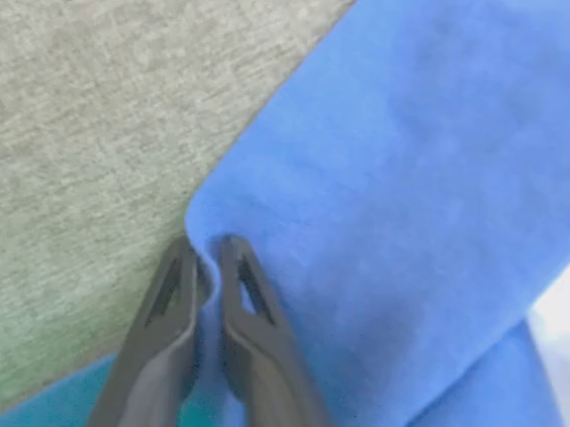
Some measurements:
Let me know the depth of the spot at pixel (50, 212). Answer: Relative to the camera, the spot at pixel (50, 212) sits at a depth of 8.4 centimeters.
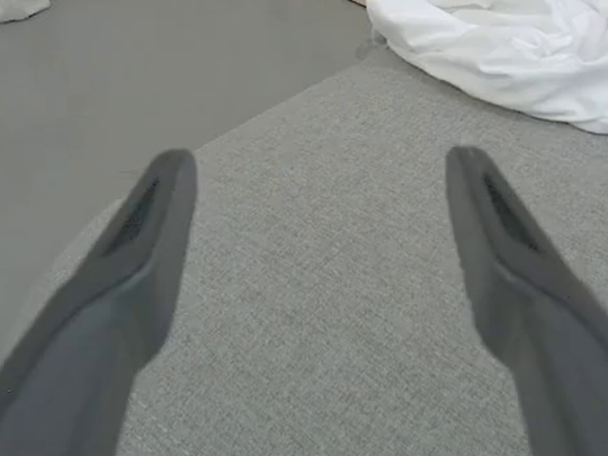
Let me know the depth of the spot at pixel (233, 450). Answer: Relative to the camera, the spot at pixel (233, 450) sits at a depth of 23.4 centimeters.
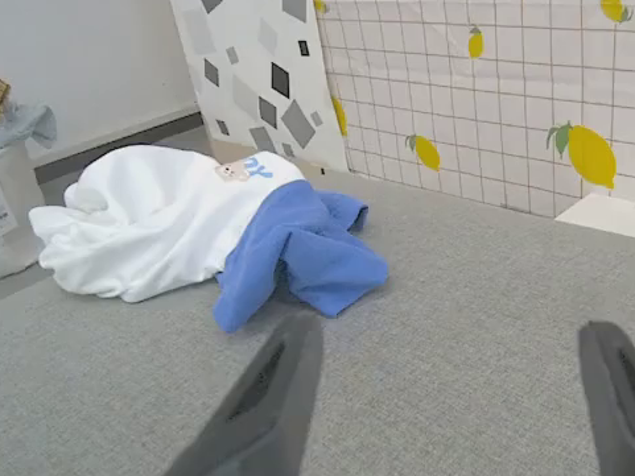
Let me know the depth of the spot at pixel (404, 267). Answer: Relative to the camera, the spot at pixel (404, 267) sits at a depth of 41.4 centimeters.
